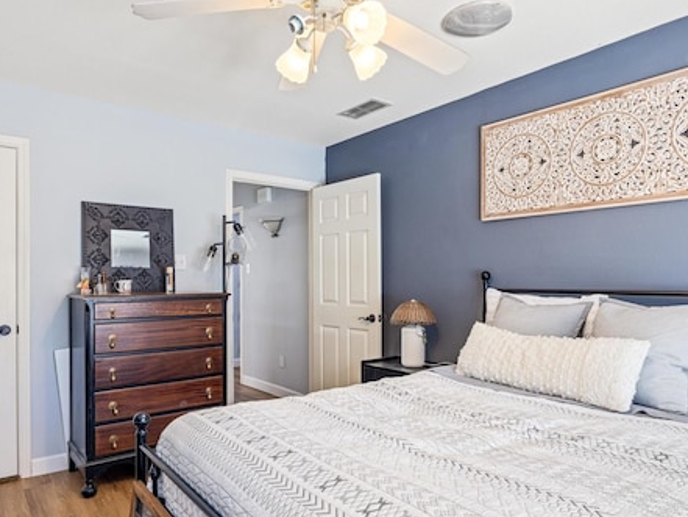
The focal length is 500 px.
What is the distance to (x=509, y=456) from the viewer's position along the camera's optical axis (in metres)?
1.37

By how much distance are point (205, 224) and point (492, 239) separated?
2.17 meters

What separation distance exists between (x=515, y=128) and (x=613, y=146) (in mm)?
627

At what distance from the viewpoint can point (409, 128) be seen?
390 centimetres

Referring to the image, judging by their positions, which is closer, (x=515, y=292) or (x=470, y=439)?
(x=470, y=439)

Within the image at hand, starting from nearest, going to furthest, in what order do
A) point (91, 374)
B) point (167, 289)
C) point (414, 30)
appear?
point (414, 30) < point (91, 374) < point (167, 289)

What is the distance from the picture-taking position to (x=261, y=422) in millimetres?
1631

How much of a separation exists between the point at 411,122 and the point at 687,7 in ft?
6.09

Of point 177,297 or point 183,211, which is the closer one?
point 177,297

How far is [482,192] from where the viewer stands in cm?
333

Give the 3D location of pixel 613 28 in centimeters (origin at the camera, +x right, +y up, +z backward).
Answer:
(133, 113, -255)

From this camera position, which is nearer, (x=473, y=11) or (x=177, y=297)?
(x=473, y=11)

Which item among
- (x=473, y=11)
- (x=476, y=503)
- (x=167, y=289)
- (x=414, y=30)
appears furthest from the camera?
(x=167, y=289)

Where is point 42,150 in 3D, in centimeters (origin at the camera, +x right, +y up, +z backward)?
(-196, 69, -327)

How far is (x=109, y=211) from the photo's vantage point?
3.49 meters

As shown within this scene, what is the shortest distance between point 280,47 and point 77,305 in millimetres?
2003

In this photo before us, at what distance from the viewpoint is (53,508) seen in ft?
8.70

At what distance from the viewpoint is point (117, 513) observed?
2.60m

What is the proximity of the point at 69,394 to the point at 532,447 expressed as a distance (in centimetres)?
299

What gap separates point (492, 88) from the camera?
3300mm

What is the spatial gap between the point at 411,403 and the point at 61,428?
2.55 meters

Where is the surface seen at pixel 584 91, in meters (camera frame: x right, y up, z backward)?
(1.33, 0.92, -2.84)

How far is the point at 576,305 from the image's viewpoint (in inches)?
94.6
